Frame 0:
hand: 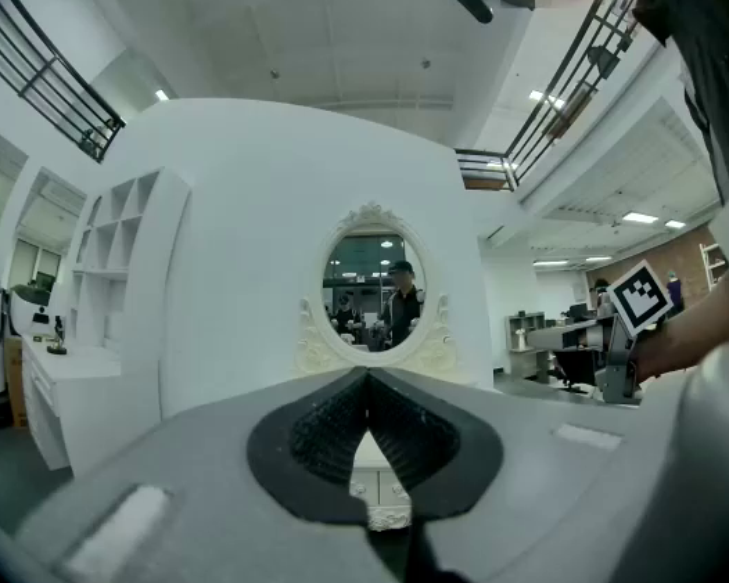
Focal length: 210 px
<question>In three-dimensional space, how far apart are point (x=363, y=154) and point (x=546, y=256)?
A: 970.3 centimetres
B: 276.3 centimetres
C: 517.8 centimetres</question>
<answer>C</answer>
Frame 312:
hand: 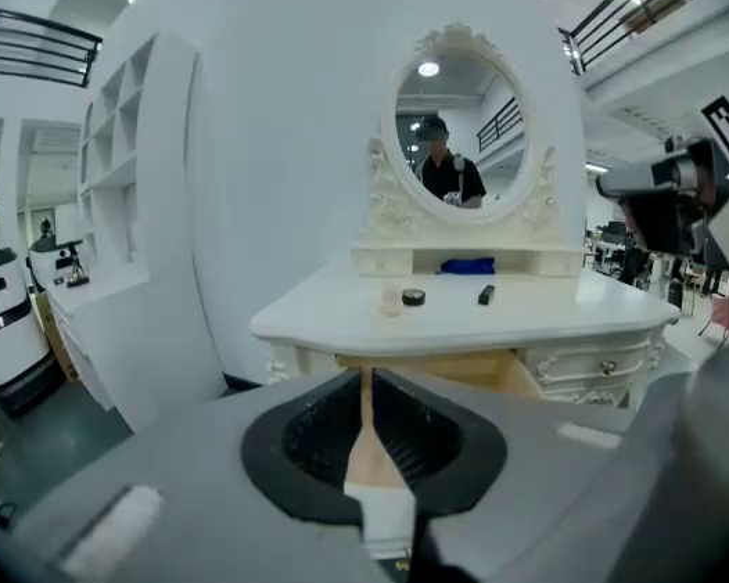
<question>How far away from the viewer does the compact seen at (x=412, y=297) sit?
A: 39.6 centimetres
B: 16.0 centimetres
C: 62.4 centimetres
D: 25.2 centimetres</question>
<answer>A</answer>
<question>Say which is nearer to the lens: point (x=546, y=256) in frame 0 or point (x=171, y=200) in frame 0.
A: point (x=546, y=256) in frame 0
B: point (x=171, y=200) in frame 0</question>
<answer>B</answer>
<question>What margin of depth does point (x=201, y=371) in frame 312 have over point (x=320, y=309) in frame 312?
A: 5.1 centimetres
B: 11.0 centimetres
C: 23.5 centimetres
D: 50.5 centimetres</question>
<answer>D</answer>
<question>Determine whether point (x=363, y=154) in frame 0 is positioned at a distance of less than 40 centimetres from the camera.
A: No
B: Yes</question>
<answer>A</answer>
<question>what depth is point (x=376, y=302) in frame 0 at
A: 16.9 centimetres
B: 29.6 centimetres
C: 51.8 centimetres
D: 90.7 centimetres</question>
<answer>D</answer>
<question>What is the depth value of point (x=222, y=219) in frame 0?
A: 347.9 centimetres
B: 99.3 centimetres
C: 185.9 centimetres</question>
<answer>B</answer>
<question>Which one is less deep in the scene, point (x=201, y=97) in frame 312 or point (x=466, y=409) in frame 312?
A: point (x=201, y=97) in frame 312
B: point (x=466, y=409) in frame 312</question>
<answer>B</answer>
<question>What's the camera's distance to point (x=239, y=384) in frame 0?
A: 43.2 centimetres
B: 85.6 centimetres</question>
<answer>B</answer>
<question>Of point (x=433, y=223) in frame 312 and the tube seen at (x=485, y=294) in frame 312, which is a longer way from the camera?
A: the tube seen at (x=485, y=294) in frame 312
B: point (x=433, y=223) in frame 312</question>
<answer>B</answer>
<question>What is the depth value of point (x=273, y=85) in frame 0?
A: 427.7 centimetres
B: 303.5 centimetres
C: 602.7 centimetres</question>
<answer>B</answer>
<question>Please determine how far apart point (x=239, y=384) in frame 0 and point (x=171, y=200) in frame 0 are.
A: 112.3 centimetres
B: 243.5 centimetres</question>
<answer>A</answer>
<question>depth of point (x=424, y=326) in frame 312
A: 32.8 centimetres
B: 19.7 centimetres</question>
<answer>A</answer>
